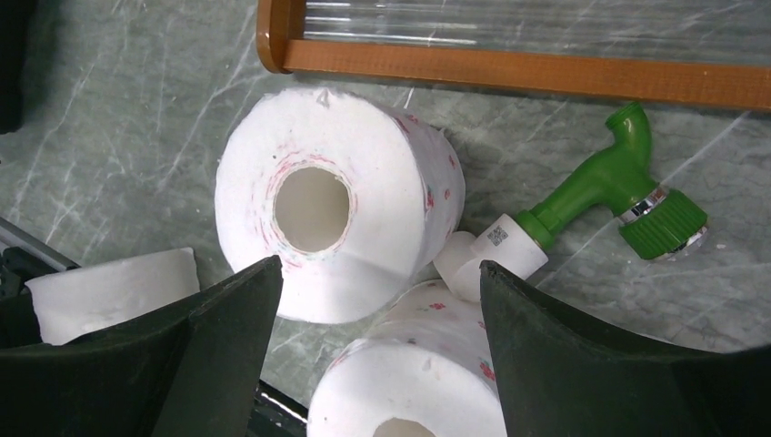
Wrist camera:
**Measuring how far the white paper towel roll seen at (341, 188) is from the plain white roll seen at (92, 298), with the tape's end hooked on the plain white roll seen at (92, 298), which way does the tape run across the photo: left or right?**
Right

**Which side of the white paper towel roll seen at (341, 188) needs a block so the plain white roll seen at (92, 298) can't slide sideways into it, right or left, from the camera's view?**
Left

**Suppose scene points in front of the lens get negative z values. Which object's z is the minimum of the two, the plain white roll seen at (92, 298) or the white paper towel roll seen at (341, 188)?**
The plain white roll

**Rotate this image 180 degrees: would the white paper towel roll seen at (341, 188) then appear lower than the plain white roll seen at (92, 298)?**
Yes

**In a camera coordinate system whose z axis points into the scene, would the white paper towel roll seen at (341, 188) sit at a lower z than the plain white roll seen at (92, 298)?**
Yes

